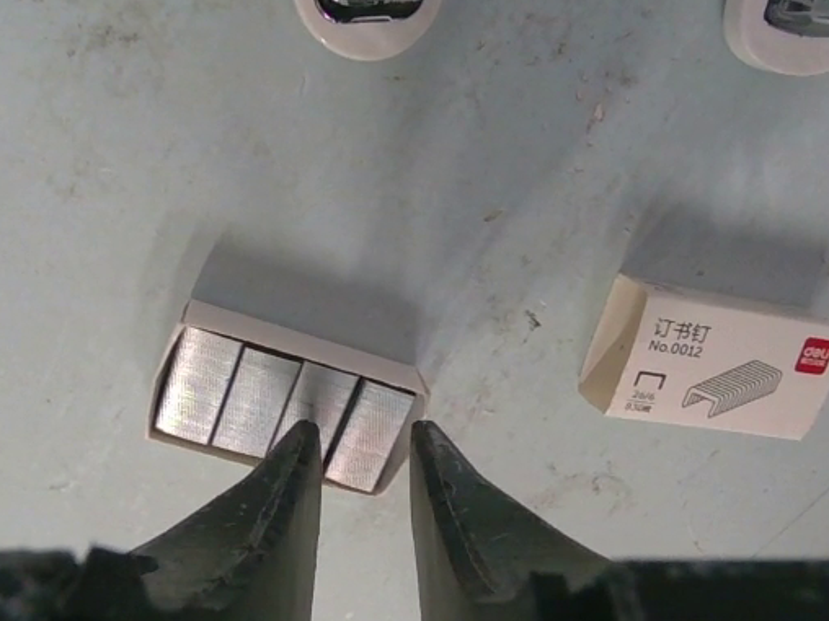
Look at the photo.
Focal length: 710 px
> How far is the small grey block at (x=204, y=356) from the end effector fingertips (mm)?
37 millimetres away.
